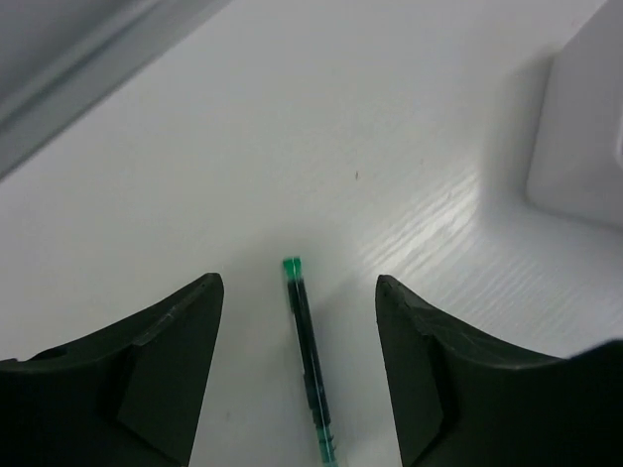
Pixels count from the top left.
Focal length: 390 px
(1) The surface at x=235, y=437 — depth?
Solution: About 19.3 centimetres from the camera.
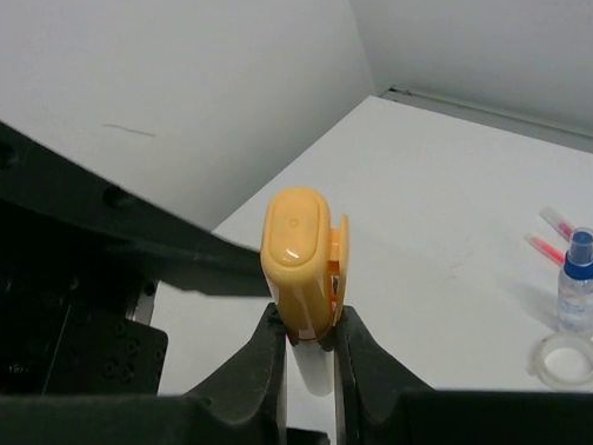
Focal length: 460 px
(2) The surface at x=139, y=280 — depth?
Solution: About 18.4 centimetres from the camera.
